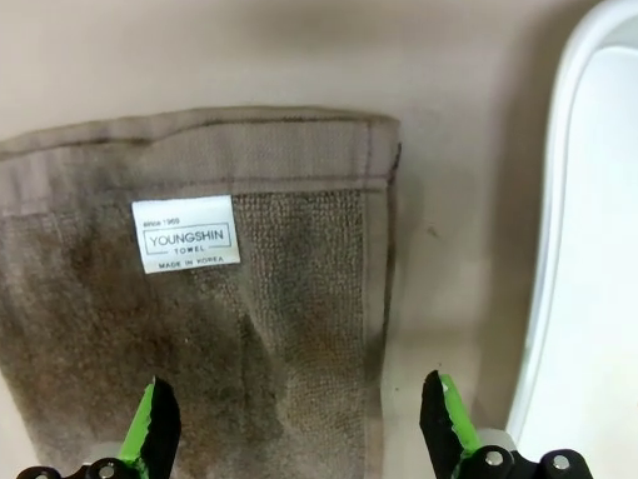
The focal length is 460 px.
Query: In this image, is the white label narrower than 1 cm? Answer yes or no.
Result: No.
Query: From the camera, how far is the white label (cm)?
Result: 13.8 cm.
